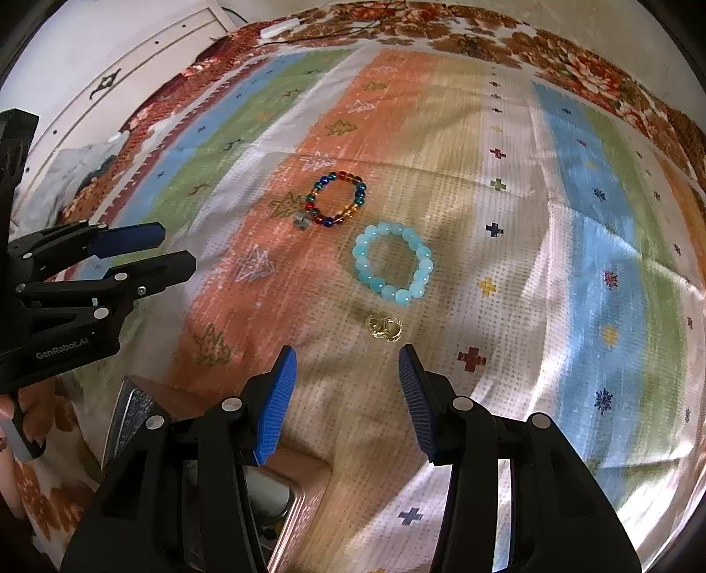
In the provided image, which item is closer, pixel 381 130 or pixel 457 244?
pixel 457 244

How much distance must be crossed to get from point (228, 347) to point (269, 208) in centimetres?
13.9

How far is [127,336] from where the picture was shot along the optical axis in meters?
0.210

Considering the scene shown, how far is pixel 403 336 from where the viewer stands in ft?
0.607

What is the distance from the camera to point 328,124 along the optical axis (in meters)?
0.302

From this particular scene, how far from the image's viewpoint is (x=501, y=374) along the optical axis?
0.518ft

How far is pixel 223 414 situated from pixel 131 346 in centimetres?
23.2

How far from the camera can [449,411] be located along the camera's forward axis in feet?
0.242

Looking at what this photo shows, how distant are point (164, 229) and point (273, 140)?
0.215 m

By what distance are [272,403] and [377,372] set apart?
0.345 ft

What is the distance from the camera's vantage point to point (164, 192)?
0.299 meters

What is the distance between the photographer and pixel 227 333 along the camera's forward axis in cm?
20.4

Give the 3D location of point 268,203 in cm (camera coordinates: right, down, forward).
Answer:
(-8.5, -8.6, 25.6)

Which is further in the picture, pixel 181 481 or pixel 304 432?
pixel 304 432

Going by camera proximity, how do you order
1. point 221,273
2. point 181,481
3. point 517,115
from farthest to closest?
point 517,115 > point 221,273 > point 181,481

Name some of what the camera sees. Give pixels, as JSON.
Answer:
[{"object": "metal box", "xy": [132, 412]}, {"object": "light blue bead bracelet", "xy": [392, 263]}, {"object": "white cabinet", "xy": [132, 74]}, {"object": "multicoloured bead bracelet", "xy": [337, 199]}]

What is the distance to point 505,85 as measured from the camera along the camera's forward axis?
0.317 metres

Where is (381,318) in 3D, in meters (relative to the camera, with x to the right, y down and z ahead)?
(0.021, 0.021, 0.193)
